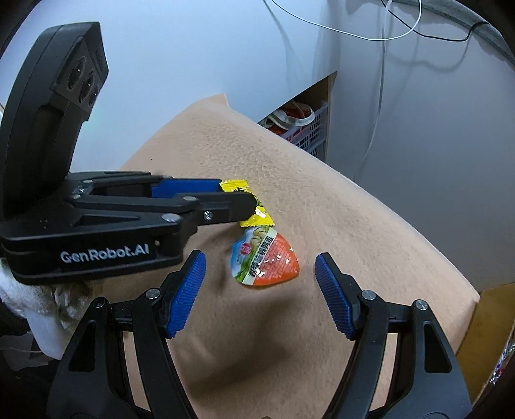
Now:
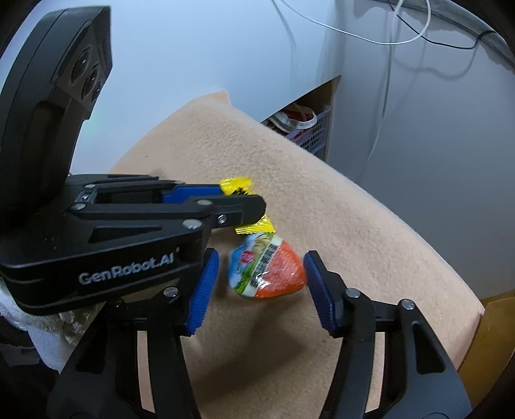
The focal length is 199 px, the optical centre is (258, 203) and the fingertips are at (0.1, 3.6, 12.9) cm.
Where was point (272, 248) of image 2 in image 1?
[268, 240]
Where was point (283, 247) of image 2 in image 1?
[278, 238]
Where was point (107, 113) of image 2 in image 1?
[110, 117]
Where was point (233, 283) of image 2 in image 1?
[234, 272]
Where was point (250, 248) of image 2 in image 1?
[248, 240]
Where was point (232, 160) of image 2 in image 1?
[231, 160]
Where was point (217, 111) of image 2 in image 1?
[216, 114]
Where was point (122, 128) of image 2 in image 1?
[126, 131]
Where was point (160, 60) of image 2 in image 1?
[159, 66]
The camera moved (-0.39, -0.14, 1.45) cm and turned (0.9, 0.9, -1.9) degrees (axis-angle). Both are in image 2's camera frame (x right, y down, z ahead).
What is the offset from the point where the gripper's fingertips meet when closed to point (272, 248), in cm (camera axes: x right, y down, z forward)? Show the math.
Match in image 1: (268, 240)
Lens distortion: small
Without the rotation = (268, 240) rotated by (-0.9, -0.9, 1.9) degrees = (264, 243)
Shift in x = 264 − 272 = -8 px, too small to triangulate
Depth ≈ 11.2 cm
Right of the camera = (x − centre x) × depth ÷ focal length = (272 − 258) × 11.2 ÷ 199 = 0.8 cm
Down from the camera = (y − centre y) × depth ÷ focal length = (248 − 203) × 11.2 ÷ 199 = 2.5 cm
From the fingertips = (right, down, depth) − fingertips = (0.8, 2.5, 11.2) − (0.1, 3.6, 12.9) = (0.7, -1.1, -1.7) cm
Between the fingers? maybe
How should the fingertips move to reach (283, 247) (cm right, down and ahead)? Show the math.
Match in image 1: (278, 238)
Lens distortion: small
Without the rotation = (278, 238) rotated by (-0.9, -0.9, 1.9) degrees = (274, 242)
Shift in x = 274 − 283 = -9 px, too small to triangulate
Depth ≈ 11.4 cm
Right of the camera = (x − centre x) × depth ÷ focal length = (283 − 258) × 11.4 ÷ 199 = 1.4 cm
Down from the camera = (y − centre y) × depth ÷ focal length = (247 − 203) × 11.4 ÷ 199 = 2.5 cm
From the fingertips = (right, down, depth) − fingertips = (1.4, 2.5, 11.4) − (0.1, 3.6, 12.9) = (1.3, -1.1, -1.5) cm
Between the fingers? maybe
